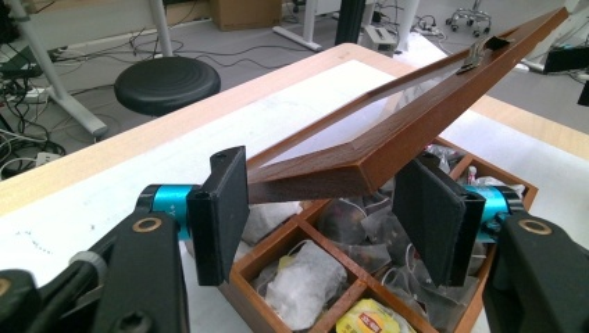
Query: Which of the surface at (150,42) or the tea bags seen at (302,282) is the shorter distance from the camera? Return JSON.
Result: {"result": "tea bags seen at (302,282)"}
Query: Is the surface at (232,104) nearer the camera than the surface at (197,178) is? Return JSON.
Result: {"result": false}
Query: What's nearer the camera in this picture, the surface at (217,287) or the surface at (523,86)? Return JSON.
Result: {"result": "surface at (217,287)"}
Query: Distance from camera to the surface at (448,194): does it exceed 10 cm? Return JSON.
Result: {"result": false}
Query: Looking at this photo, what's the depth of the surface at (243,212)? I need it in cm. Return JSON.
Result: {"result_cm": 10.3}
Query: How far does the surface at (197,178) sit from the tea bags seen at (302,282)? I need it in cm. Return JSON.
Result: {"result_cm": 18.0}
